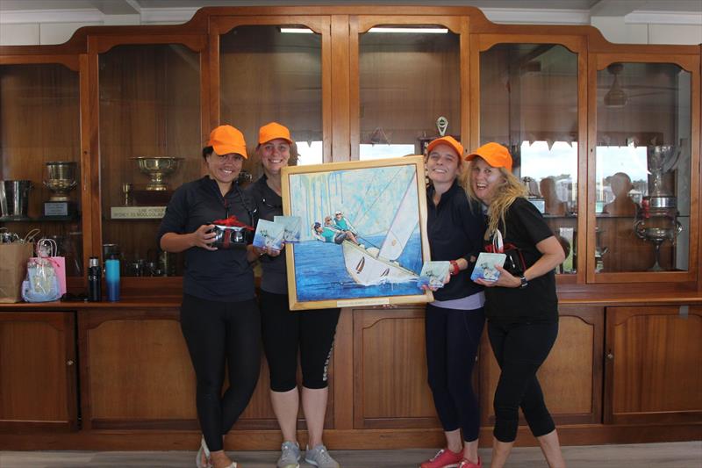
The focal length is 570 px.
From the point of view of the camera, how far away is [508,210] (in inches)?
91.4

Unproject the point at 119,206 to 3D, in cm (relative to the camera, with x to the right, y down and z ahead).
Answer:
(-133, -16, 328)

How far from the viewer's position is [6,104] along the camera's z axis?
11.3ft

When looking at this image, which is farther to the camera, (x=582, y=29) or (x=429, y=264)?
(x=582, y=29)

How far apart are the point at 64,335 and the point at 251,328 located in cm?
112

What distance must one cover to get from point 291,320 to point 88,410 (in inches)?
50.2

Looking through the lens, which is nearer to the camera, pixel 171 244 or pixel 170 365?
pixel 171 244

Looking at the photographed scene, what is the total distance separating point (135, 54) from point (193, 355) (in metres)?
1.78

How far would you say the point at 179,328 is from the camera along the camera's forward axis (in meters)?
2.99

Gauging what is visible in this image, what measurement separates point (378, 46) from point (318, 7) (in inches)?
15.3

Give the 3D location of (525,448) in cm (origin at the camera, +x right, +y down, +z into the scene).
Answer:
(93, 115, 305)

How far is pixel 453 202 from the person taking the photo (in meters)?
2.59

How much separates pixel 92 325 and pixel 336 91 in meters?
1.79

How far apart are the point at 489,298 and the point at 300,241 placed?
0.86 meters

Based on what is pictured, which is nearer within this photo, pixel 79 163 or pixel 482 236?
pixel 482 236

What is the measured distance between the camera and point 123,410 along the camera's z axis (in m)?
3.00

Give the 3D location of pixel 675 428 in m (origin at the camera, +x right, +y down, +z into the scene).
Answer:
(1.78, 1.07, 3.12)

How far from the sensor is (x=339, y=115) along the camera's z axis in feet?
10.2

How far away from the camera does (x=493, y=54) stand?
3.25m

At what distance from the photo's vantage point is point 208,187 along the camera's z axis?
259 centimetres

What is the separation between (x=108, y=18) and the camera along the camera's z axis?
12.4 ft
